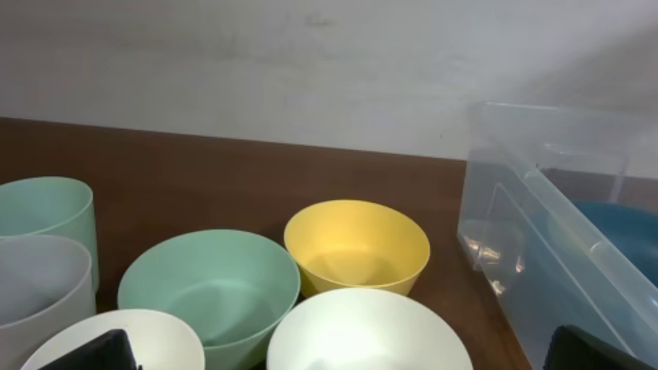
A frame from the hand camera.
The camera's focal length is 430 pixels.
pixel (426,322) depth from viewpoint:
27.5 cm
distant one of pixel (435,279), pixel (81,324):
pixel (435,279)
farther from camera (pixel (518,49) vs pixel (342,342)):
pixel (518,49)
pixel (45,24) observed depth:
57.2 cm
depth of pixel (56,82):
60.7 cm
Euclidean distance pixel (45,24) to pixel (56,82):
7.6 cm
